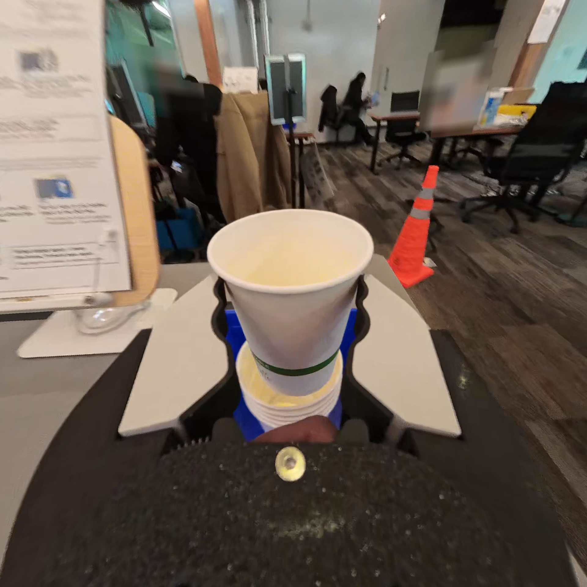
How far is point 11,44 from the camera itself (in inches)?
11.35

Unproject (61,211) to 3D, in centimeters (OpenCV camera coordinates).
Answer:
(-28.6, -10.1, 30.4)

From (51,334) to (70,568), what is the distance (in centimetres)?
56.2

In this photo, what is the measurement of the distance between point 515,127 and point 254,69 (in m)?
2.136

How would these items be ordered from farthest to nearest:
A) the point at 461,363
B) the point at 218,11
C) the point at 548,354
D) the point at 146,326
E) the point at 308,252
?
the point at 218,11
the point at 548,354
the point at 146,326
the point at 308,252
the point at 461,363

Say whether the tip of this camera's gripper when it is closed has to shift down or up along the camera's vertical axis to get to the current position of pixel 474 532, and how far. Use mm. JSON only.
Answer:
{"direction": "down", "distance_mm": 49}

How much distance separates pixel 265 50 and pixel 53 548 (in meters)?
6.880

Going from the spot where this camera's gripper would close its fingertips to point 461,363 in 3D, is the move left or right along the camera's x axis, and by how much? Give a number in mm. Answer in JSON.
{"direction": "right", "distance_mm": 53}

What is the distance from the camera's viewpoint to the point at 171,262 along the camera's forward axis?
76.81 inches

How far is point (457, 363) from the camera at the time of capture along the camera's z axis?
76 mm

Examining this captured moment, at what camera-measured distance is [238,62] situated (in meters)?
4.630

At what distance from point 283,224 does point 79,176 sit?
0.309m

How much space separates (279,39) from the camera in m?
4.871

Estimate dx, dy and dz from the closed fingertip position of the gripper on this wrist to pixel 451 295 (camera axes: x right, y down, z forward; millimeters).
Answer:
(1018, 22, 1440)

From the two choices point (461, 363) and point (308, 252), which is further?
point (308, 252)

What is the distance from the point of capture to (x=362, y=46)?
4.943 meters

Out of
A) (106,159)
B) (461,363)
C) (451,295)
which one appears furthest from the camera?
(451,295)

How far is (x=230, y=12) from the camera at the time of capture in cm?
422.7

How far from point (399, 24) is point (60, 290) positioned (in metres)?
7.525

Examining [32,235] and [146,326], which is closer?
[32,235]

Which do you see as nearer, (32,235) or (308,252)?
(308,252)

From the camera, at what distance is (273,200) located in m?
1.919

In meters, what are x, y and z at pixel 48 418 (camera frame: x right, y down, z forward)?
(-0.323, 0.165, 0.324)

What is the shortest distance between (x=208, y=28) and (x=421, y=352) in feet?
17.015

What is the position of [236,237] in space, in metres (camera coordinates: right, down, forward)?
(-0.033, -0.033, 0.143)

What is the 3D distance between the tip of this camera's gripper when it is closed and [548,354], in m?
1.678

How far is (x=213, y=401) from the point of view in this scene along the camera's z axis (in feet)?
0.218
